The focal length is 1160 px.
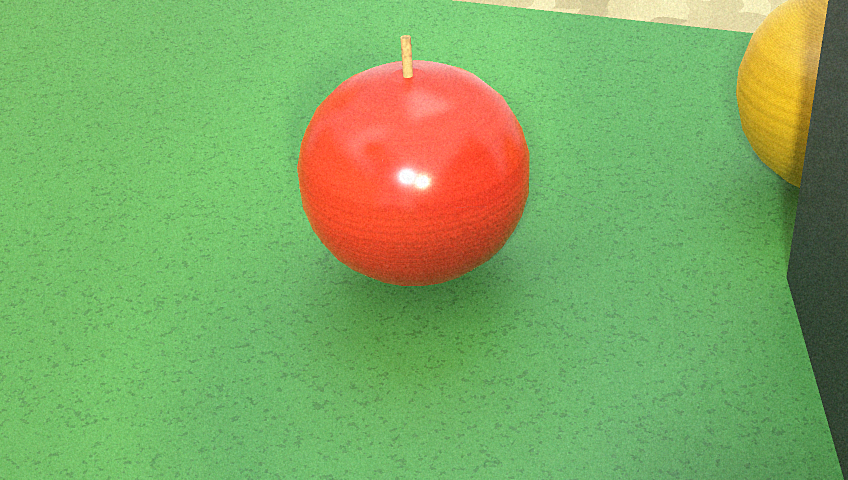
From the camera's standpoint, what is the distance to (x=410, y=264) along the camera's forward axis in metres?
0.281

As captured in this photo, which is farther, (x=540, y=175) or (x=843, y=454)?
(x=540, y=175)

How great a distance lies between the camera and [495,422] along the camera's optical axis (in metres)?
0.260

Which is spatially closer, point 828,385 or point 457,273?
point 828,385

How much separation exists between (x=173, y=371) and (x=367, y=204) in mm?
62

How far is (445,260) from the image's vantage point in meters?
0.282

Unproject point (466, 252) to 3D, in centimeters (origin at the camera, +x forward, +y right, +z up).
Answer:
(28.3, 1.0, -0.3)

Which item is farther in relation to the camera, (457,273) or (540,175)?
(540,175)

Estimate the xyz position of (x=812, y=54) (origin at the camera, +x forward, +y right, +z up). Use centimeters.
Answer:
(30.0, 10.0, 4.8)

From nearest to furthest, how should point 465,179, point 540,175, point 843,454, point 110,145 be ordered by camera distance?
point 843,454 → point 465,179 → point 540,175 → point 110,145

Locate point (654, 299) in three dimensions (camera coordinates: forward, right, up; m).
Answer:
(0.295, 0.059, -0.015)

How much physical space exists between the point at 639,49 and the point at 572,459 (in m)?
0.211

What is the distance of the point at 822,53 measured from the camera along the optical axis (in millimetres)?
263

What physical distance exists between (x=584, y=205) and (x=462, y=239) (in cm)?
6.7

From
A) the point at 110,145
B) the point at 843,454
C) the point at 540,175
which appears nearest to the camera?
the point at 843,454

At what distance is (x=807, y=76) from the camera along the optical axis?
0.300m

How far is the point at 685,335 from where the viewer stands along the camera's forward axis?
0.283 m

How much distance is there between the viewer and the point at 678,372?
271 mm

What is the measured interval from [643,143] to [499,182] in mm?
99

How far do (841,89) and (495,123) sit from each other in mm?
79

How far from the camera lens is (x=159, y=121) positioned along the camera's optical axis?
1.283 ft

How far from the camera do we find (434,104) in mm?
276

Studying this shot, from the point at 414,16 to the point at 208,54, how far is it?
8.2 centimetres
